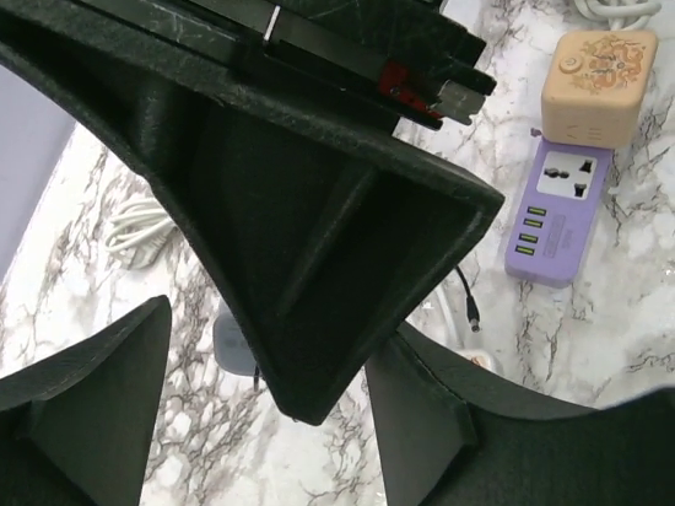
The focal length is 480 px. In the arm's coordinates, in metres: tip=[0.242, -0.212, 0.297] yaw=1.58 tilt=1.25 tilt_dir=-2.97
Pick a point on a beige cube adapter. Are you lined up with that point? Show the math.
Beige cube adapter: at (599, 71)
Where the gripper would land if lowered vertically: (429, 378)
Offset right in the picture: about 0.143 m
Offset up in the picture: about 0.178 m
Picture right, in the arm's axes = (cos(yaw), sin(yaw)) = (cos(1.58), sin(1.58)) = (-0.009, 1.000)
Picture up, in the arm's axes = (-sin(yaw), cos(yaw)) = (-1.000, -0.009)
Move = offset right * picture right + offset up * picture up = 0.143 * (-0.009, 1.000) + 0.178 * (-1.000, -0.009) = (-0.179, 0.141) m
New position = tip + move = (0.242, -0.212) + (-0.179, 0.141) = (0.063, -0.071) m
Length of the move = sqrt((-0.179)^2 + 0.141^2) = 0.228 m
Lined up (within 0.02 m)? 0.228 >= 0.02, so no
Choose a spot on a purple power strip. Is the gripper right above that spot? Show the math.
Purple power strip: at (561, 199)
Where the gripper would land if lowered vertically: (429, 378)
Offset right in the picture: about 0.114 m
Offset up in the picture: about 0.121 m
Picture right, in the arm's axes = (cos(yaw), sin(yaw)) = (cos(1.58), sin(1.58)) = (-0.009, 1.000)
Picture up, in the arm's axes = (-sin(yaw), cos(yaw)) = (-1.000, -0.009)
Move = offset right * picture right + offset up * picture up = 0.114 * (-0.009, 1.000) + 0.121 * (-1.000, -0.009) = (-0.122, 0.113) m
New position = tip + move = (0.242, -0.212) + (-0.122, 0.113) = (0.120, -0.099) m
Length of the move = sqrt((-0.122)^2 + 0.113^2) = 0.166 m
Lined up (within 0.02 m)? 0.166 >= 0.02, so no
